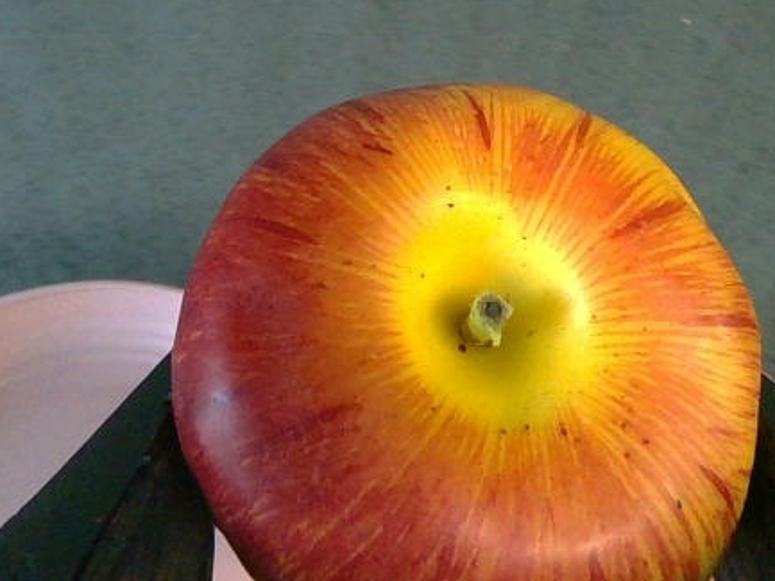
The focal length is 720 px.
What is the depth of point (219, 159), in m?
0.33
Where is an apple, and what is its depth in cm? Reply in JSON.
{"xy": [466, 347], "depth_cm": 7.3}
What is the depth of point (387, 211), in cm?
7.6
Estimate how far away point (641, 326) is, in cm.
7.3
